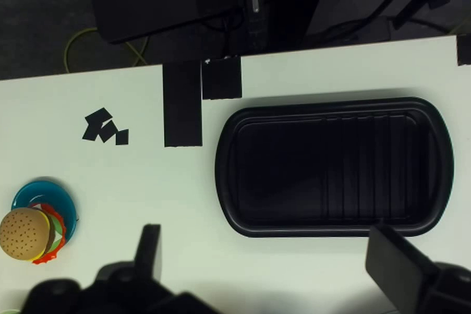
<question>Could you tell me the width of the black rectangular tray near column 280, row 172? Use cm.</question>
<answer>In reality, the black rectangular tray near column 280, row 172 is 15.1 cm wide.</answer>
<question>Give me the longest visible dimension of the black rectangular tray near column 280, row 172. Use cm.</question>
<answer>Physically, the black rectangular tray near column 280, row 172 is about 25.3 cm in length.</answer>
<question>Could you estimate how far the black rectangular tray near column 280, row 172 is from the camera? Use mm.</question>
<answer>The range from the camera to the black rectangular tray near column 280, row 172 is 462 mm.</answer>
